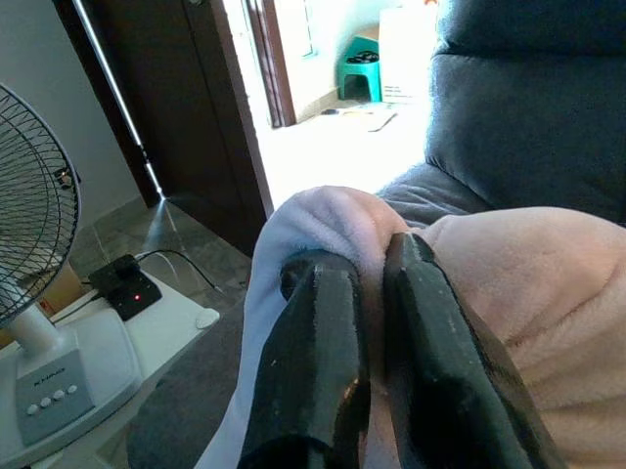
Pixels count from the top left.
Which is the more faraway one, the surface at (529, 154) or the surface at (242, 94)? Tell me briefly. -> the surface at (242, 94)
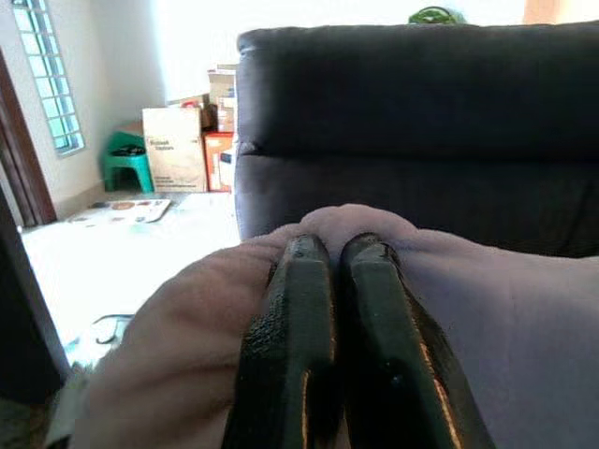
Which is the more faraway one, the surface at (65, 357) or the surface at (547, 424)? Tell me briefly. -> the surface at (65, 357)
